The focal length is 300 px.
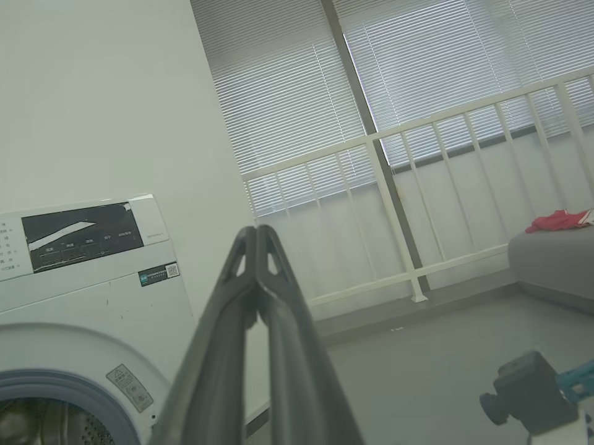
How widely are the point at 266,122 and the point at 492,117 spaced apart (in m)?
1.320

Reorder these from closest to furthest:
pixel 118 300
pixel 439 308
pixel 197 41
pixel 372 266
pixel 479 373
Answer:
pixel 118 300, pixel 479 373, pixel 197 41, pixel 439 308, pixel 372 266

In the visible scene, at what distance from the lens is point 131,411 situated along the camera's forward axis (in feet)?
1.435

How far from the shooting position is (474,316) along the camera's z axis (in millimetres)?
1530

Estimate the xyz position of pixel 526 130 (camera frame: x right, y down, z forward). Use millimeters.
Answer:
(1291, -521, 1765)

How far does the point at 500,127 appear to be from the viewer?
1784 millimetres

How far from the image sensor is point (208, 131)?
49.07 inches

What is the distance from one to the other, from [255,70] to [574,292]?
1960 millimetres

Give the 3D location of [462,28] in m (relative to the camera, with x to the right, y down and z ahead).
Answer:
(0.963, -1.131, 1.779)

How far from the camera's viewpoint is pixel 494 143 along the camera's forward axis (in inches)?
70.67

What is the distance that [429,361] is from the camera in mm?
1274

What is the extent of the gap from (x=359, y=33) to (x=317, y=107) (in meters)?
0.512

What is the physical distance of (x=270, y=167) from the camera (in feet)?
6.423

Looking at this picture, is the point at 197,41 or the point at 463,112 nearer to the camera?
the point at 197,41

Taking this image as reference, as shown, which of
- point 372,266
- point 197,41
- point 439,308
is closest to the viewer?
point 197,41

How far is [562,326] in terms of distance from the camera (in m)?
1.199

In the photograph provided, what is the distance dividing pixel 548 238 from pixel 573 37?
4.111ft

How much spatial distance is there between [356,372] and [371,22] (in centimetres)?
195.6

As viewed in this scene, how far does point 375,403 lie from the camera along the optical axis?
1.128m

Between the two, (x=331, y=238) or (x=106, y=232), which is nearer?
(x=106, y=232)

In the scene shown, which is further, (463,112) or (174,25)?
(463,112)

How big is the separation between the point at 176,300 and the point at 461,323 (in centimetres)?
145.3

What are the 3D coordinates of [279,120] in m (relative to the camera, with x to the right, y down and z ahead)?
(-0.117, -0.649, 1.922)
